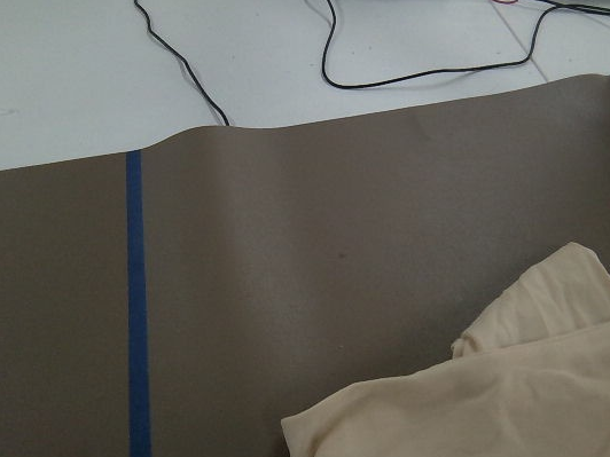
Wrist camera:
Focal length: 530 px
Operator: what depth is the point at (163, 89) at
Robot: 57.8cm
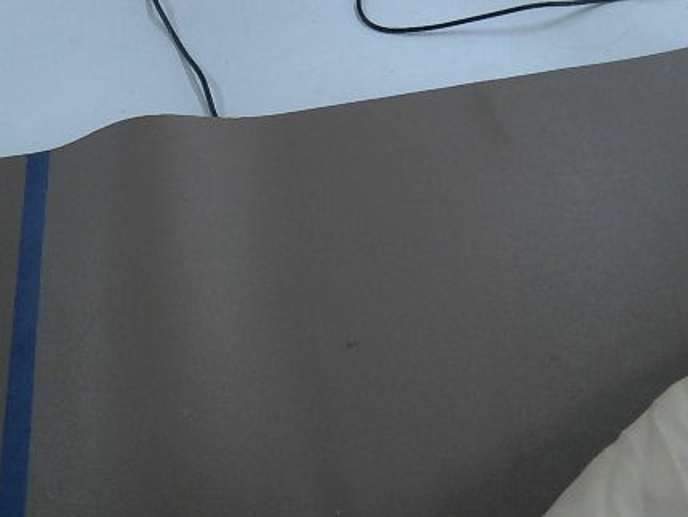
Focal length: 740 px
Operator: what depth is the point at (360, 408) at
Robot: 25.8cm
